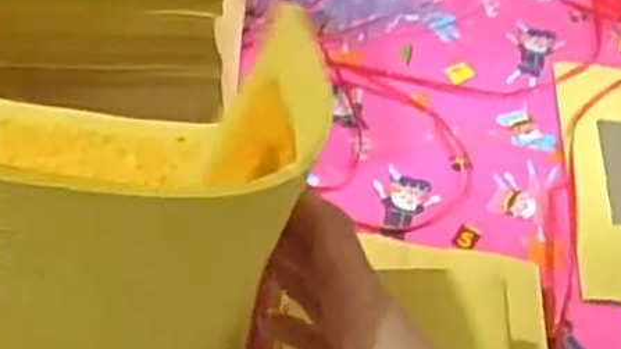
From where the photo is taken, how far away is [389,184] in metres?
0.619

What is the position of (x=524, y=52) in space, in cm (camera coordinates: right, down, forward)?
(17.5, -10.0, 71.8)

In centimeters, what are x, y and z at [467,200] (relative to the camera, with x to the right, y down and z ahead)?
(11.0, 1.9, 61.3)

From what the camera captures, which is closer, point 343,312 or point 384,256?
point 343,312

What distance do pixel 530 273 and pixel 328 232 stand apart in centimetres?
24.3

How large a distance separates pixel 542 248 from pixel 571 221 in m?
0.031

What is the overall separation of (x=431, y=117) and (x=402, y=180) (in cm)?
7.2

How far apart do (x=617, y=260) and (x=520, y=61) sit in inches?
8.01

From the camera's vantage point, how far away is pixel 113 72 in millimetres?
531

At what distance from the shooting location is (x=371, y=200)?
60.7 centimetres

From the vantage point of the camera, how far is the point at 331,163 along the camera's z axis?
2.055 ft

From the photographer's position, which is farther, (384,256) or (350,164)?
(350,164)

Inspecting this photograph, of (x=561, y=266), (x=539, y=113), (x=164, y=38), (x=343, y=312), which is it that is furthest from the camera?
(x=539, y=113)

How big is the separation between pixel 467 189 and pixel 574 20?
0.220 m

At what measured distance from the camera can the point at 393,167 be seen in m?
0.628

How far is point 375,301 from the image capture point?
30.7cm

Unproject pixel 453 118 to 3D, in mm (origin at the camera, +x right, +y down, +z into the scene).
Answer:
(110, -43, 669)

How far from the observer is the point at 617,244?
579mm

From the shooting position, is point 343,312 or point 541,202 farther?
point 541,202

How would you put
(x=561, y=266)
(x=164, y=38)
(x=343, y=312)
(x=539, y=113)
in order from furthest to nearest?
(x=539, y=113), (x=561, y=266), (x=164, y=38), (x=343, y=312)

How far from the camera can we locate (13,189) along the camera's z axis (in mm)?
203

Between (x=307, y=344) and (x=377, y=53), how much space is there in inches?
17.24

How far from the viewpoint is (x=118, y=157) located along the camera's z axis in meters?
0.474
